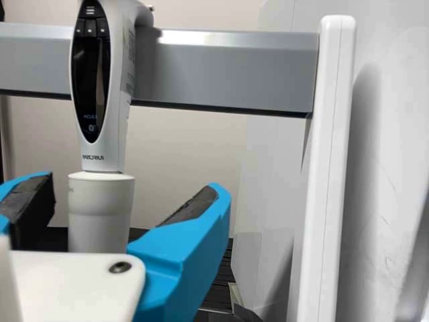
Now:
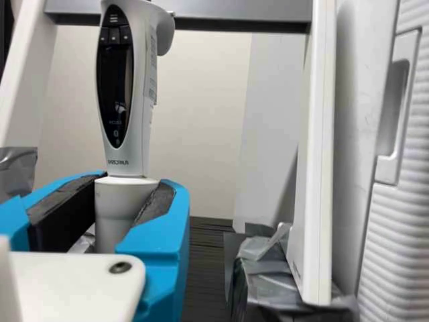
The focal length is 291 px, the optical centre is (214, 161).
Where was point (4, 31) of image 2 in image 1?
out of view
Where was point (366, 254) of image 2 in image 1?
out of view
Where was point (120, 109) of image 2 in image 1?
moved
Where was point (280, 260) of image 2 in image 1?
out of view
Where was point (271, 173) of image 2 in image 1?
[269, 239]
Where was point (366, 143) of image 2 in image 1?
[384, 295]
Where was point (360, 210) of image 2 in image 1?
out of view
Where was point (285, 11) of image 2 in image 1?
[276, 94]
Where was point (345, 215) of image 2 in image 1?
out of view
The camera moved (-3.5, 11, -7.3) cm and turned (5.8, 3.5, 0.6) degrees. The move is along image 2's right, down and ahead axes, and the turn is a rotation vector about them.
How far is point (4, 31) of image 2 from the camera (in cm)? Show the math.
Same point in image 1: out of view, so can't triangulate
Estimated depth ≈ 89.6 cm
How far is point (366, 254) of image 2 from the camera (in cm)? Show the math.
Same point in image 1: out of view, so can't triangulate
Estimated depth ≈ 24.1 cm
